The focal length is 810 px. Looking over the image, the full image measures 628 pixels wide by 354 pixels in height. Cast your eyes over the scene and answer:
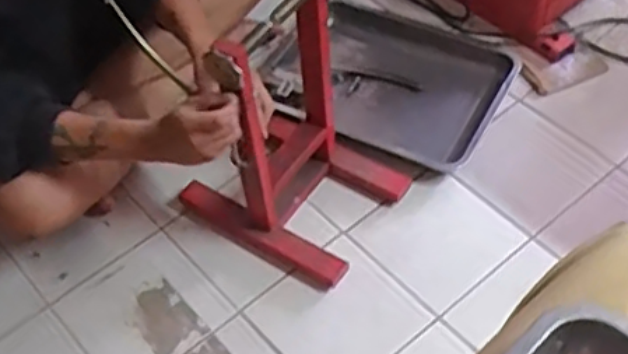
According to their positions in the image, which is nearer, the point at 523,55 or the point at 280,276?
the point at 280,276

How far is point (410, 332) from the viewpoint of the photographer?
1.19 meters

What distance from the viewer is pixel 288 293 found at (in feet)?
4.08

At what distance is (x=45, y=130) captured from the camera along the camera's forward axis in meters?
1.14

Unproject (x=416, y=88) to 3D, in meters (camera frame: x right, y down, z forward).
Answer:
(0.195, -0.168, 1.552)

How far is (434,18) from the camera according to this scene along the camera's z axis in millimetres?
1725

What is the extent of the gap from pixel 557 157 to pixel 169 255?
0.68 m

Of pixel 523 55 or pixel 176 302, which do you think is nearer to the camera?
pixel 176 302

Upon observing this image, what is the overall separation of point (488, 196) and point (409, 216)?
0.14 metres

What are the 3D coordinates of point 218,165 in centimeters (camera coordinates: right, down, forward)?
(-16.2, -1.8, 137.9)

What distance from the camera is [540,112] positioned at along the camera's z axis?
146.9cm

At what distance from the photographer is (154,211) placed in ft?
4.44

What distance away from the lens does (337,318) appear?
47.67 inches

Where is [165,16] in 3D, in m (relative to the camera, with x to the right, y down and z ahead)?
(-0.228, -0.247, 1.262)

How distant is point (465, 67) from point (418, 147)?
194mm

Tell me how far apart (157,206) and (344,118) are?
417mm

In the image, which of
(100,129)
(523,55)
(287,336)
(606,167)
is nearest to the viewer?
(100,129)

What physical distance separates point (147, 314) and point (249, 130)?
13.71 inches

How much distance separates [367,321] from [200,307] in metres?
0.26

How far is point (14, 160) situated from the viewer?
44.92 inches

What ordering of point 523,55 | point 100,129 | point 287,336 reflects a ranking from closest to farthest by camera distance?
1. point 100,129
2. point 287,336
3. point 523,55

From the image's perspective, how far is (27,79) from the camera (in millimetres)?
1140

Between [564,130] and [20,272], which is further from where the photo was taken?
[564,130]
